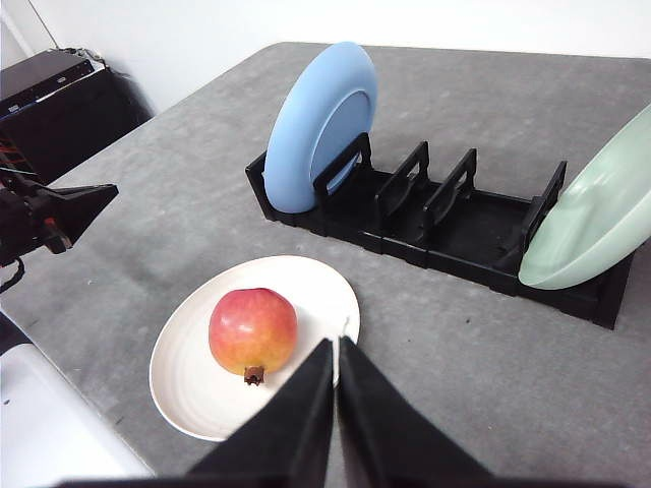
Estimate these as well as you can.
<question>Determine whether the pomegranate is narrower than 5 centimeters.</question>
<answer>No</answer>
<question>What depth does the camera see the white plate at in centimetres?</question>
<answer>Around 41.4 centimeters</answer>
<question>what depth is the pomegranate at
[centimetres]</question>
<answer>Around 37.7 centimeters</answer>
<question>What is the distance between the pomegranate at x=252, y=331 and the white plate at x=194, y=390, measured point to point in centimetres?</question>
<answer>Around 9.1 centimeters</answer>
